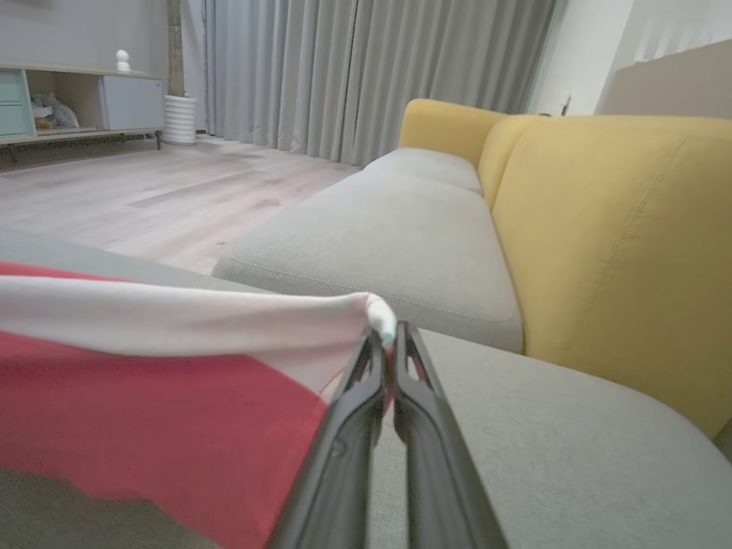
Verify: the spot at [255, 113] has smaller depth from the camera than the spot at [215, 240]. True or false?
False.
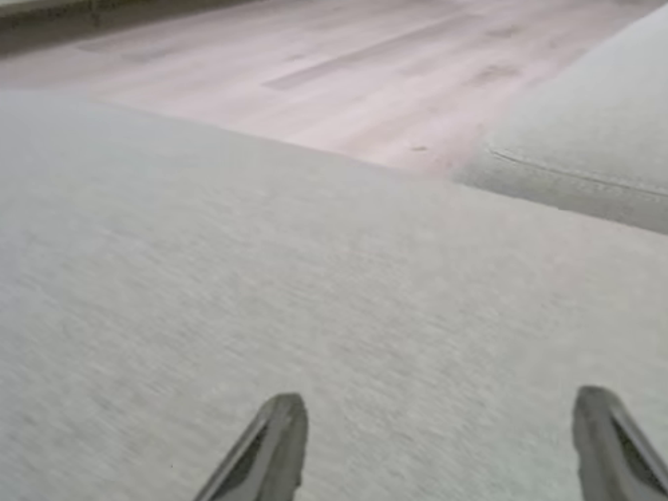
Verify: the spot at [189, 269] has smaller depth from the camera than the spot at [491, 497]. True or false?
False.
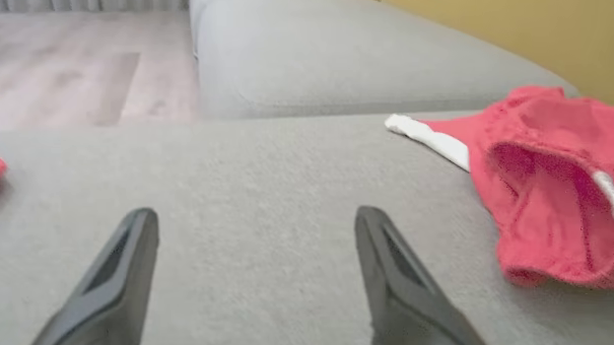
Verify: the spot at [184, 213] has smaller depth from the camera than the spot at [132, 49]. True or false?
True.
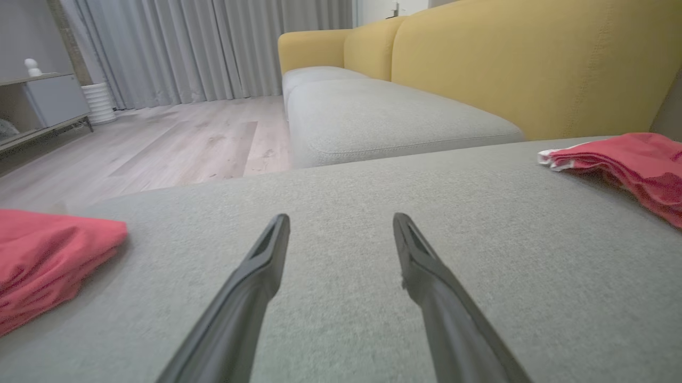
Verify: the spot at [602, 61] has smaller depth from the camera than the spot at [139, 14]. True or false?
True.
